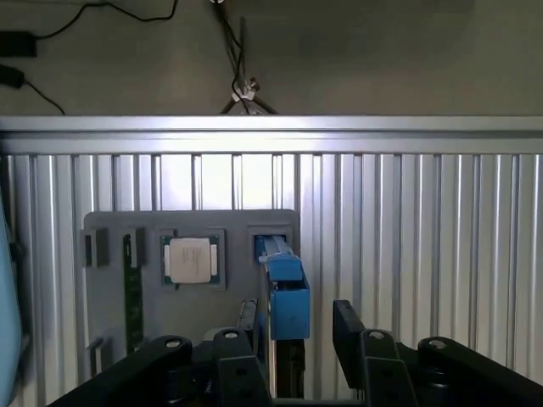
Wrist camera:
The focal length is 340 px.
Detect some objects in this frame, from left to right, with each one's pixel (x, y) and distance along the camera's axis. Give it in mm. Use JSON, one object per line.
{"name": "green ram stick", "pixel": [132, 279], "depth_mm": 306}
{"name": "gray plastic tray", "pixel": [190, 312], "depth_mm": 325}
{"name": "blue plastic connector", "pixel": [282, 264], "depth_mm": 169}
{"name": "light blue object", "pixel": [288, 288], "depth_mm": 173}
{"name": "blue plastic connector", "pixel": [290, 313], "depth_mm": 171}

